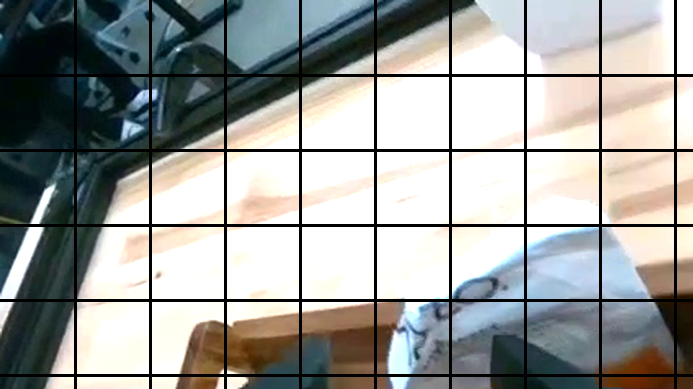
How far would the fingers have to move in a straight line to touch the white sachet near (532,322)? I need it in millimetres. 24mm
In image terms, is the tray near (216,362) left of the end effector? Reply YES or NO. YES
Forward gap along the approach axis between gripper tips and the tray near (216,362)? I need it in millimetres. 70mm
